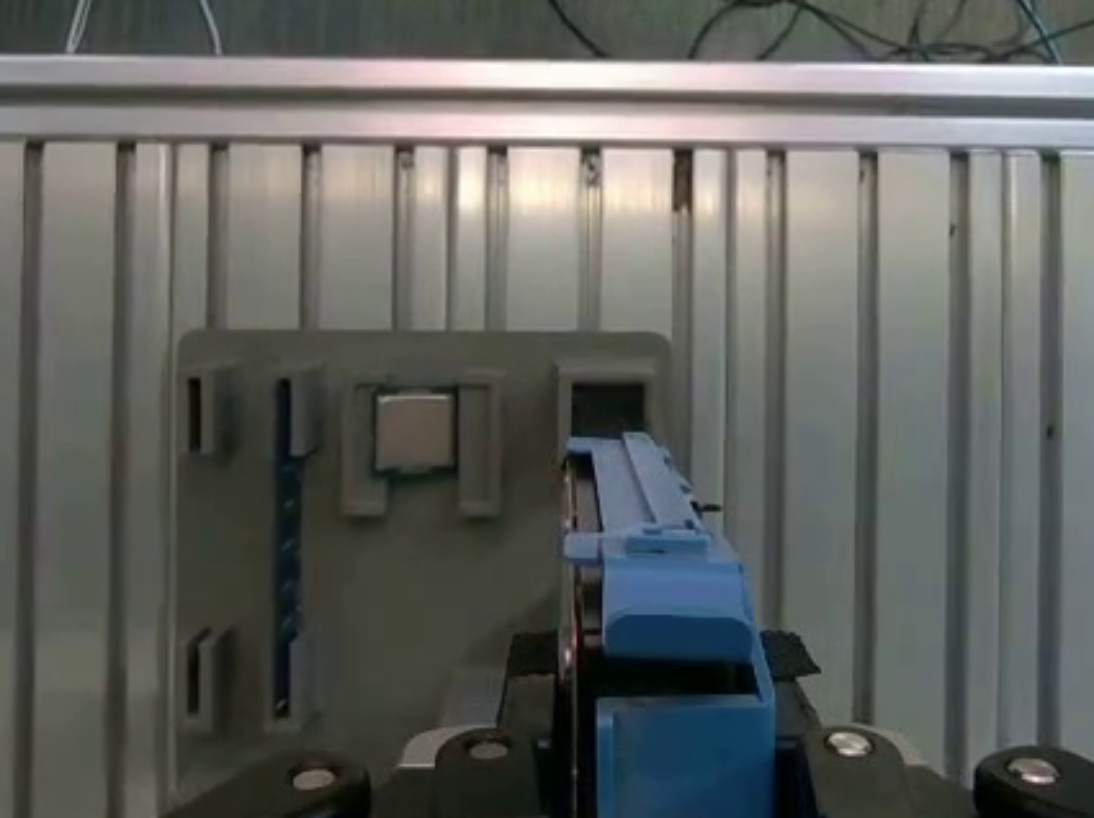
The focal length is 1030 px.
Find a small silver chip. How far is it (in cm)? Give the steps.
Pixel: (407, 433)
Edges: (414, 389), (414, 474)
Size in the image = 474 - 389 = 85 px
Physical size ~ 3.5 cm
Depth = focal length * physical size / size in the image = 1030 * 3.5 / 85 = 42.4 cm
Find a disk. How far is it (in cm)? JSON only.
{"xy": [652, 649], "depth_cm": 12.6}
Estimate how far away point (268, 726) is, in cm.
40.1
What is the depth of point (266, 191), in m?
0.439
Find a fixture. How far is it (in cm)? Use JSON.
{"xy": [423, 379], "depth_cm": 42.6}
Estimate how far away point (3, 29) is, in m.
1.280
